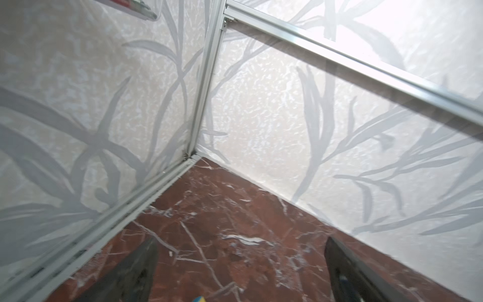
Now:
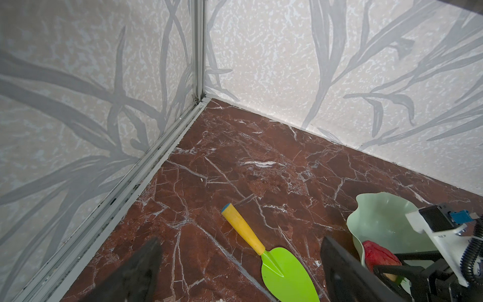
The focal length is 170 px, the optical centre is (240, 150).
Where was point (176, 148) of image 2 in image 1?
[150, 206]
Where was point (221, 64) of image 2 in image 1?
[217, 127]
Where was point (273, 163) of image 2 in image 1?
[260, 240]
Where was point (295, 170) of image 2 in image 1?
[285, 253]
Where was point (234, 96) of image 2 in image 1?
[225, 158]
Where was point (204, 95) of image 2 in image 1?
[195, 152]
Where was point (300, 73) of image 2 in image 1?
[292, 147]
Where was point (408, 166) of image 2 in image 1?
[405, 262]
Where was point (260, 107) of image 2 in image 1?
[251, 173]
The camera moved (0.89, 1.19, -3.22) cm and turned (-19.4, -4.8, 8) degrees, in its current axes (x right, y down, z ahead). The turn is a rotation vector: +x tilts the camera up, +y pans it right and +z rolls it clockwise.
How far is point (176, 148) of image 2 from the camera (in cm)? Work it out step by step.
In image 1: (150, 206)
Lens distortion: small
With the camera's turn undone = (150, 206) rotated by (19.4, 4.8, -8) degrees = (176, 156)
Shift in y = 156 - 148 = 8 px, too small to triangulate
Depth: about 42.6 cm
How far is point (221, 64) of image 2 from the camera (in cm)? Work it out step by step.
In image 1: (217, 127)
Lens distortion: small, but non-square pixels can throw off triangulation
Depth: about 54.1 cm
